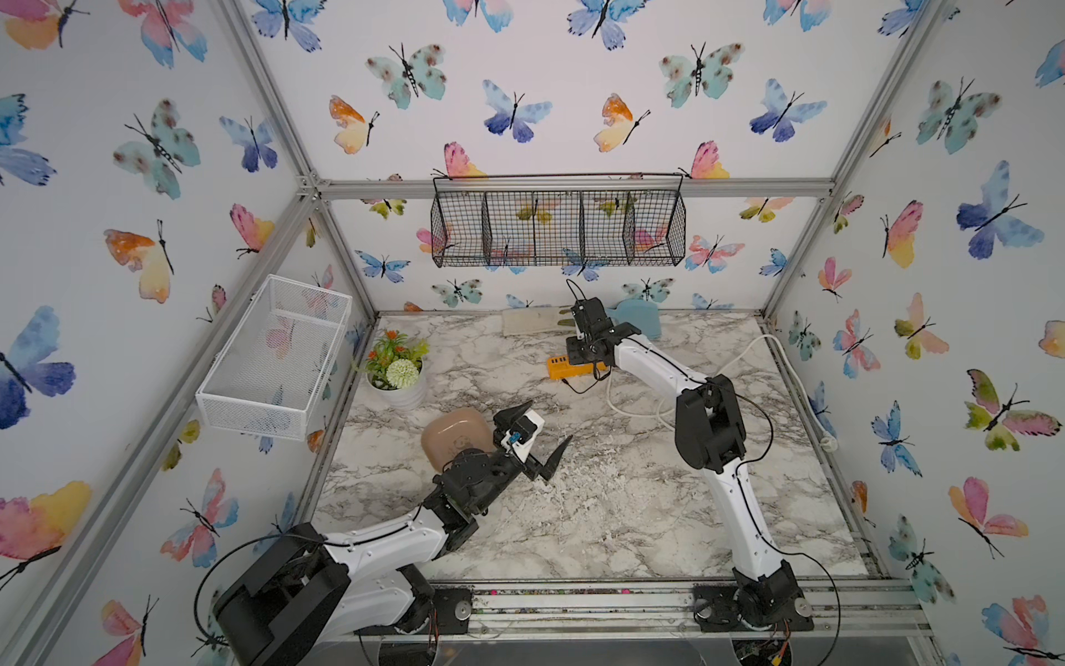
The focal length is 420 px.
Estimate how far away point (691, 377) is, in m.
0.652
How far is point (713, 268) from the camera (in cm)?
116.4
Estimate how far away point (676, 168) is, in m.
0.943
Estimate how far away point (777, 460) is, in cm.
94.4
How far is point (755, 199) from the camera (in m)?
1.000
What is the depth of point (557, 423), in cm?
100.1
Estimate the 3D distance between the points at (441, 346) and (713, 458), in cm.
77.9
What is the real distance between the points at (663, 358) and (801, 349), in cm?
64.7
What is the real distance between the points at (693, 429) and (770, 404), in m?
0.542
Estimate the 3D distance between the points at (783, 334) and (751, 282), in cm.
18.5
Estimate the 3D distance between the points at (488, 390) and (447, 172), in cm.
52.3
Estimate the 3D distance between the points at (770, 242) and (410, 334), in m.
1.004
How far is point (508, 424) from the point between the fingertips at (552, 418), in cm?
9.1
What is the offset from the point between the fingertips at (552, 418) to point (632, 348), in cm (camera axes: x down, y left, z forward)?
-12.7, -14.1, -2.7
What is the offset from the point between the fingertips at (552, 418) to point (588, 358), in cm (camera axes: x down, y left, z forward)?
-10.6, -8.1, 14.8
